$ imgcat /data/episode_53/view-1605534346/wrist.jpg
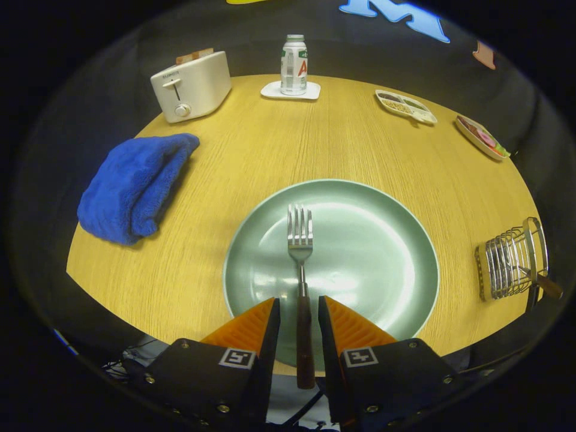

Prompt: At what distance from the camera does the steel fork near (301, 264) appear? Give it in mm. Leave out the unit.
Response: 172

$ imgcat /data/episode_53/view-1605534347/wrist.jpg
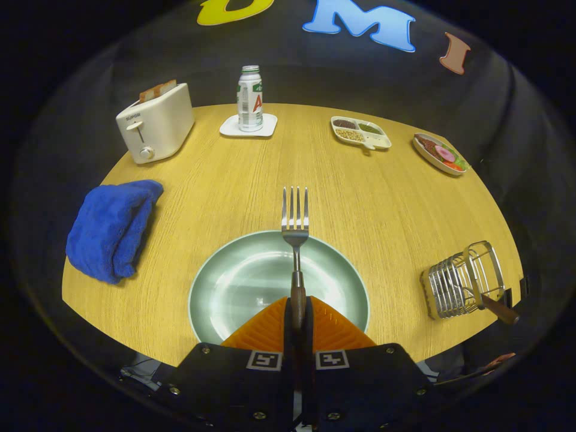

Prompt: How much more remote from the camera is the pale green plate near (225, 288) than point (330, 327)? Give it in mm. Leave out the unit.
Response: 108

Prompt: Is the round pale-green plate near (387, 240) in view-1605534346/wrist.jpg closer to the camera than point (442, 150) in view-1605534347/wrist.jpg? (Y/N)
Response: Y.

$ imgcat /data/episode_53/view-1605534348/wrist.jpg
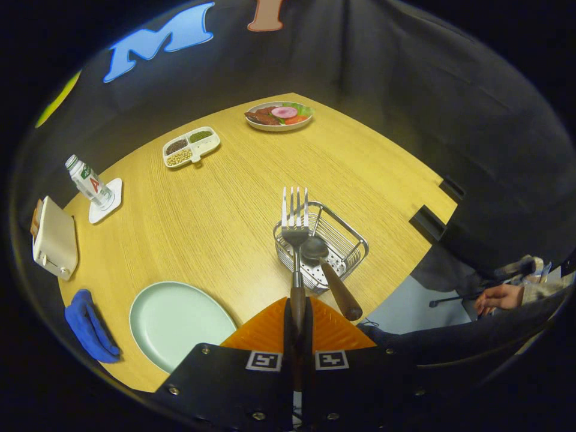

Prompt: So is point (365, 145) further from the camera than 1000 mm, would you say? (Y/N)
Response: N.

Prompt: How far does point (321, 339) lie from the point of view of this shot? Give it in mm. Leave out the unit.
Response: 80

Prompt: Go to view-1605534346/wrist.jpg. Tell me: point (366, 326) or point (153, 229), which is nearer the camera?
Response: point (366, 326)

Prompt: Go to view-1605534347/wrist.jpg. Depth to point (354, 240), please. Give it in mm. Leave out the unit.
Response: 266

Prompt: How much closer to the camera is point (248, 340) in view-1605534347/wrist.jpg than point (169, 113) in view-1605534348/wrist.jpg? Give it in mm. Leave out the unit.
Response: 396

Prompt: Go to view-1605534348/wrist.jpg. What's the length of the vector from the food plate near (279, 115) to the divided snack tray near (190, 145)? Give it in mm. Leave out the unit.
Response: 279

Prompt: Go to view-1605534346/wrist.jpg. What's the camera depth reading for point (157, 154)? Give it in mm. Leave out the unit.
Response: 166

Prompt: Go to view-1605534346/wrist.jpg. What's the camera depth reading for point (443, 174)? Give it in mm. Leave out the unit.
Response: 249

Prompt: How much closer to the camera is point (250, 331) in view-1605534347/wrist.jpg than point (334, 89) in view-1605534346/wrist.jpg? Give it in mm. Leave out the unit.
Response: 296

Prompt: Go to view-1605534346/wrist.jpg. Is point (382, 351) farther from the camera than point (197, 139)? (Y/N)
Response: N.

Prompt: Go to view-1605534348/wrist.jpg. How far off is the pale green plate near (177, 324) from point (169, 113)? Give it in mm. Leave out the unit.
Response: 692

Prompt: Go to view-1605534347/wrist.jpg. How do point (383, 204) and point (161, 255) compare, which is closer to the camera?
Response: point (161, 255)

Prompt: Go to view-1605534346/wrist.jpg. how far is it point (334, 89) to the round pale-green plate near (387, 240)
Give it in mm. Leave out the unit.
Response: 456

